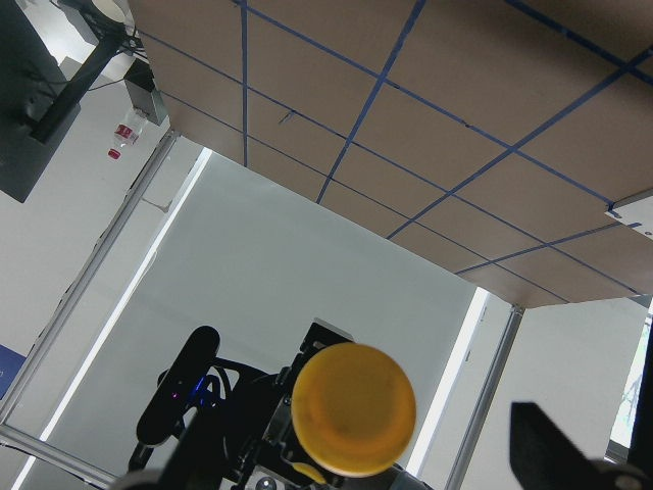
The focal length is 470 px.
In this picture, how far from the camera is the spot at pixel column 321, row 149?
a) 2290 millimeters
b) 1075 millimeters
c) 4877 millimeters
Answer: b)
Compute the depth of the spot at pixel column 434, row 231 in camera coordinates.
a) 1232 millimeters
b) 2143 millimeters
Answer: a)
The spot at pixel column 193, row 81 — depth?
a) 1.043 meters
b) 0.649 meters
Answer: a)
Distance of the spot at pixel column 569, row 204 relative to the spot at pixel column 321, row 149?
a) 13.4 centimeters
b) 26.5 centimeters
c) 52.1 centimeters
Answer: c)
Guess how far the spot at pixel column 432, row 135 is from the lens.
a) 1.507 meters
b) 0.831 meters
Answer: b)
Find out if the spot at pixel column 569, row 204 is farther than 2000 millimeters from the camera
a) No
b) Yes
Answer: a)
